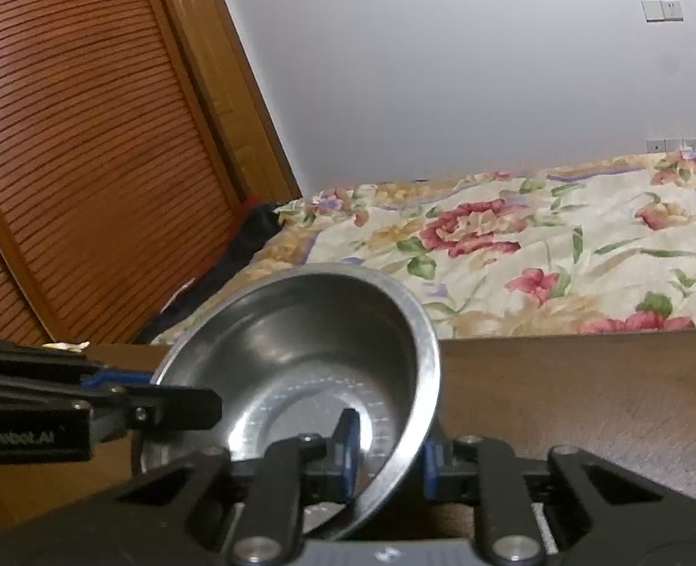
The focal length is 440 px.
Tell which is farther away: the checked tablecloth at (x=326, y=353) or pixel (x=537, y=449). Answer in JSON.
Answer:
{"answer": null}
